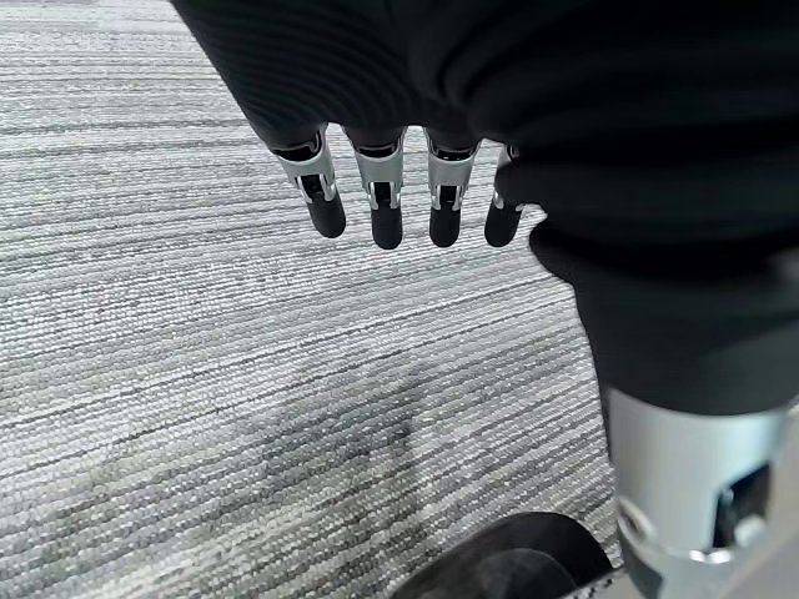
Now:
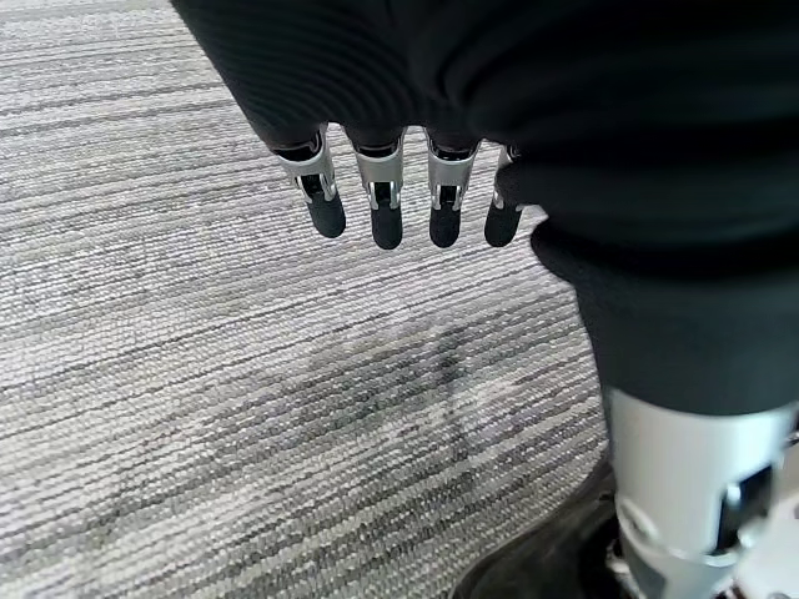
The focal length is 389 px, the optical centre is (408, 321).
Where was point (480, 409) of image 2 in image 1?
[264, 543]
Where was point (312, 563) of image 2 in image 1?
out of view
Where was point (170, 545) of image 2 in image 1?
out of view
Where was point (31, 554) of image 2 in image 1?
out of view
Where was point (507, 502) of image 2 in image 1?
out of view
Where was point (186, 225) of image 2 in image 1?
out of view
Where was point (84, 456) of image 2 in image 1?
out of view
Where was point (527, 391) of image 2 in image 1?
[326, 517]
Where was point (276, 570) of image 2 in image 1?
out of view
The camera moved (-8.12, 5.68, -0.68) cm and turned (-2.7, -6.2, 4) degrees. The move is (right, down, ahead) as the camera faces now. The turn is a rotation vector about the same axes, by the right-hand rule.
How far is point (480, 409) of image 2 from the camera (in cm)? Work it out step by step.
In image 1: (264, 543)
Lens distortion: small
Corrected for the turn = (264, 543) rotated by (2.7, 6.2, -4) degrees = (327, 521)
Parallax in x = 327 - 480 = -153 px
Pixels from centre = 327 - 408 = -81 px
Depth = (focal length * move right - pixels from centre * move ahead) / parallax = (389 * (-8.12) - (-81) * (-0.68)) / (-153) = (-3158.68 - 55.08) / (-153) = -3213.76 / (-153) = 21.0 cm
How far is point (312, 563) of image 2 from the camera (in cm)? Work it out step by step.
In image 1: out of view, so can't triangulate
Depth ≈ 16.6 cm
